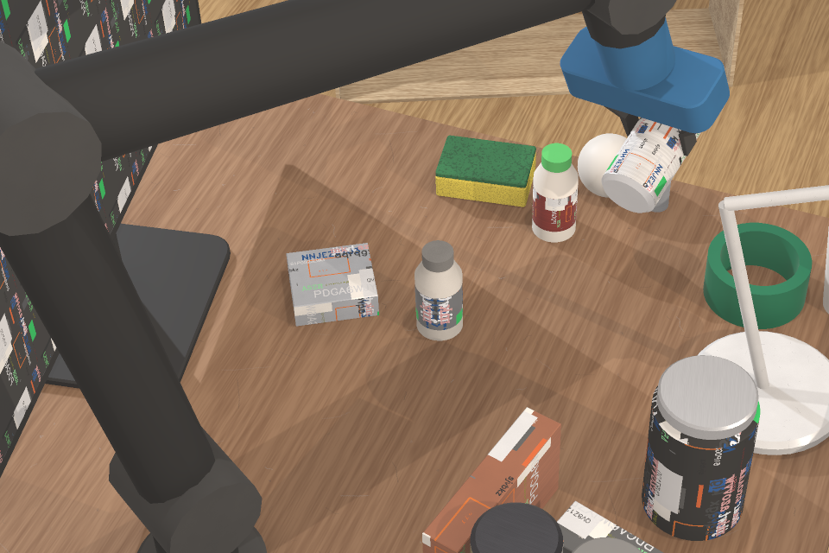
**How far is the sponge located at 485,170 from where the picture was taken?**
5.7ft.

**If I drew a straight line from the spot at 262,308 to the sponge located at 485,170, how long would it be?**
0.9ft.

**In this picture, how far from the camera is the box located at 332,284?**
5.4ft.

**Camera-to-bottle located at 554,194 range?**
5.4ft.

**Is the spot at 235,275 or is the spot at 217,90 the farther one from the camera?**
The spot at 235,275.

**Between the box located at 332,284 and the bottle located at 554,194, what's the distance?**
0.8ft.

